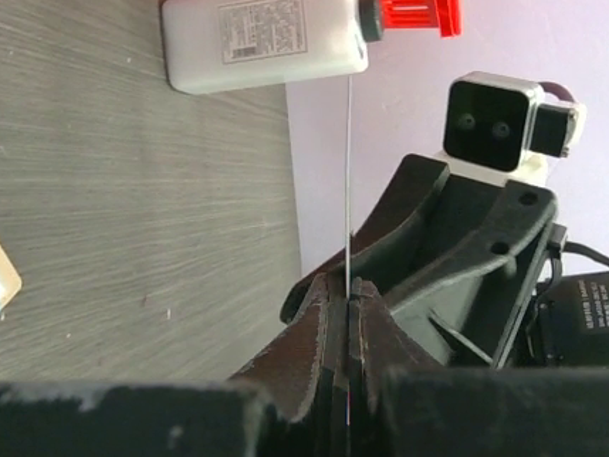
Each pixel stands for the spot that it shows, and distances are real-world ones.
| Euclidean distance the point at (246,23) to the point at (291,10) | 4 centimetres |
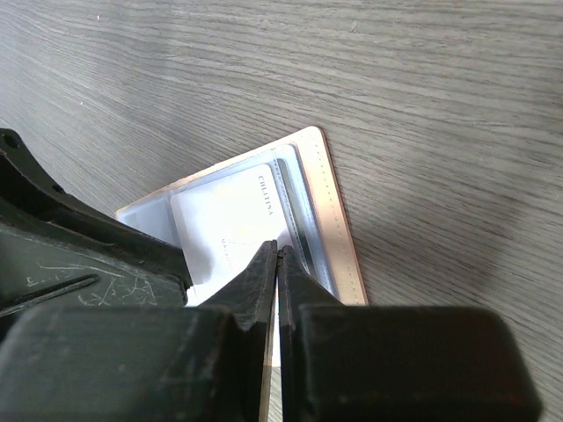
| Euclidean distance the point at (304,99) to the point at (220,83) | 6 centimetres |
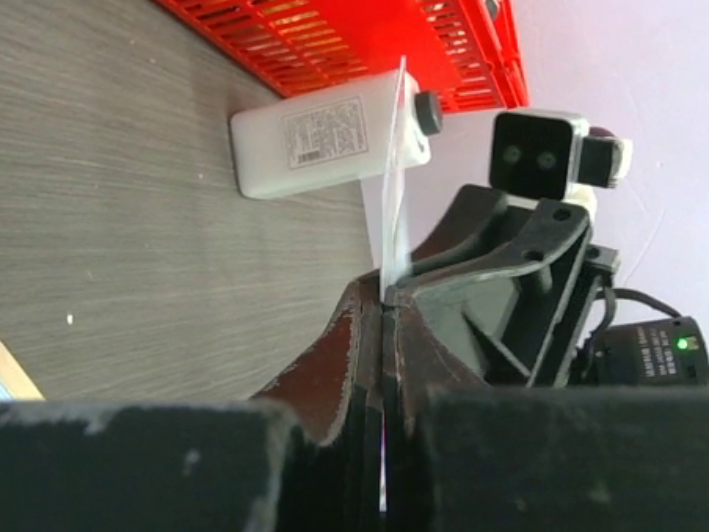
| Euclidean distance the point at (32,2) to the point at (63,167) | 10 centimetres |
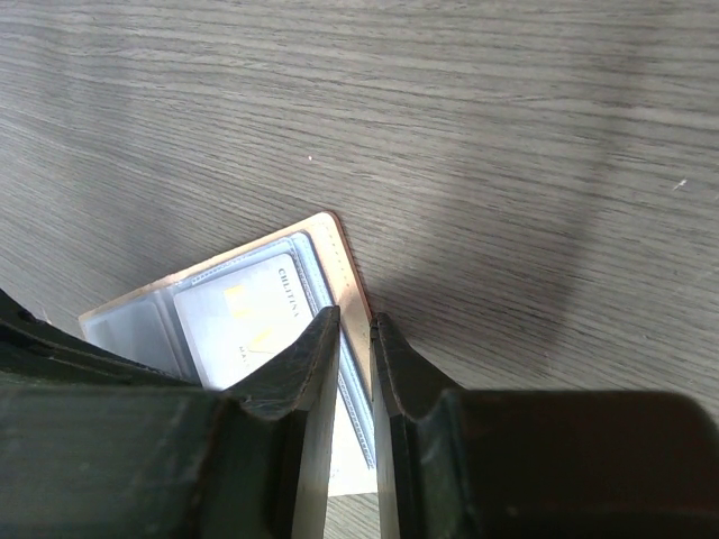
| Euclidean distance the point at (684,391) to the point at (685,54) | 8 centimetres |
